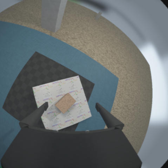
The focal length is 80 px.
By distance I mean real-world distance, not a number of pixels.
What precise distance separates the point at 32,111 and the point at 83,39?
188.7cm

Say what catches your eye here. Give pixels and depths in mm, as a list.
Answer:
- box [65, 103]: 230 mm

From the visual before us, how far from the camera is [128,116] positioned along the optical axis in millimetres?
1773

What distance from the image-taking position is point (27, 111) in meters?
0.244

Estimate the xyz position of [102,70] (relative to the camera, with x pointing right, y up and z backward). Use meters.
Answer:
(0.116, 0.081, -0.460)

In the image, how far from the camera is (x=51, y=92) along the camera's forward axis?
0.262 meters

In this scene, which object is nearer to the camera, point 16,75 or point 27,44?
point 16,75

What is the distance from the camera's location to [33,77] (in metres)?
0.287

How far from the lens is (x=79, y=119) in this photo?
0.925 ft

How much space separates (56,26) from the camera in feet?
4.138

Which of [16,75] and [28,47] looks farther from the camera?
[28,47]

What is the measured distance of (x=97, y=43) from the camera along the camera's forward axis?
183.1 centimetres

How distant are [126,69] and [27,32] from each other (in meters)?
2.509

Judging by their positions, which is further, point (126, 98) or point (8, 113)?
point (126, 98)

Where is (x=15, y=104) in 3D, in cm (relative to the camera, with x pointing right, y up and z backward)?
(-29.6, -9.2, -22.5)

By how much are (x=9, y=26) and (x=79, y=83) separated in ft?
2.297

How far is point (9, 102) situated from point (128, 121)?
2447 mm

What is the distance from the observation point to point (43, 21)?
3.626 feet
